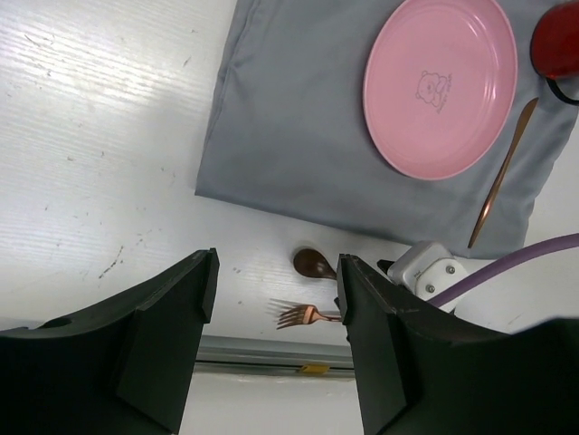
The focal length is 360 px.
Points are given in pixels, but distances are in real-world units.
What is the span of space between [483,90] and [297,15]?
0.243 meters

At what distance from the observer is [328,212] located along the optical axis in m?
0.398

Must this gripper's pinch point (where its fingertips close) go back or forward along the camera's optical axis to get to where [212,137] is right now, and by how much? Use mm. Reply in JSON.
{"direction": "forward", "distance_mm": 181}

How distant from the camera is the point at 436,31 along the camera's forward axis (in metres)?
0.376

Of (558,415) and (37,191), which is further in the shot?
(37,191)

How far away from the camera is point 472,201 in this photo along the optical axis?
1.537ft

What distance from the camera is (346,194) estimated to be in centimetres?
39.9

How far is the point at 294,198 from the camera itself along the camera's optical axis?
1.245ft

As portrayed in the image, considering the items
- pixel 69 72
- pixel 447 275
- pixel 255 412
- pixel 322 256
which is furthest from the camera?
pixel 255 412

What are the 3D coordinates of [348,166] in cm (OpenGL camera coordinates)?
(6.5, 6.0, -39.0)

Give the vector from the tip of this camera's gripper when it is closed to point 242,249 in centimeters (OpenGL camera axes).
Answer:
(-4.4, -1.4, -23.5)

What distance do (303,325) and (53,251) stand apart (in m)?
0.281

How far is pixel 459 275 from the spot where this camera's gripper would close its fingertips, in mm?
158

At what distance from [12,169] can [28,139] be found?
29 mm

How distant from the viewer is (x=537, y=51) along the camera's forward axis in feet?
1.389

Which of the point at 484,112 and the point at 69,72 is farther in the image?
the point at 484,112

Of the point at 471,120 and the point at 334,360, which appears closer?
the point at 471,120

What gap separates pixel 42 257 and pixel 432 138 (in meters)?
0.425

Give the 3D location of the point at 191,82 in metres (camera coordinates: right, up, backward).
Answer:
(-0.089, 0.124, -0.319)

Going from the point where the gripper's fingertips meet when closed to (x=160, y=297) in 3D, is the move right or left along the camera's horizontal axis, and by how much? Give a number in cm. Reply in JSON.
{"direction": "left", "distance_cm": 2.9}

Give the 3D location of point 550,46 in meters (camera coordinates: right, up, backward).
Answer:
(0.303, 0.202, -0.409)

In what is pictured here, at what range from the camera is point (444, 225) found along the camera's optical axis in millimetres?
464

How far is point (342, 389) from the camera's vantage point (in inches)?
19.16

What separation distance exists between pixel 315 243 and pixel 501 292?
33.9 centimetres

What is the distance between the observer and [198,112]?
329 mm

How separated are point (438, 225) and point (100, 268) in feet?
1.298

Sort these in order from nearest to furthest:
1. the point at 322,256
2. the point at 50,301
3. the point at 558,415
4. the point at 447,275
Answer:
the point at 558,415
the point at 447,275
the point at 50,301
the point at 322,256
